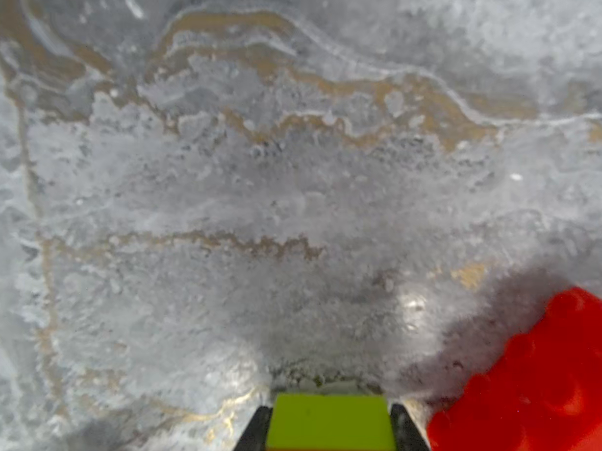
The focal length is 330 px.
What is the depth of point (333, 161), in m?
0.086
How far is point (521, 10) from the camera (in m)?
0.079
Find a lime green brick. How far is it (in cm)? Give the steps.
Position in the image: (316, 422)
Opposite edges: (271, 420), (390, 424)
Apparent size = √((390 - 271)² + (424 - 420)²) = 119 px
True size ≈ 3.0 cm
Depth = focal length · true size / apparent size = 330 · 3.0 / 119 = 8.3 cm
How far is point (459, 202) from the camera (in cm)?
9.0
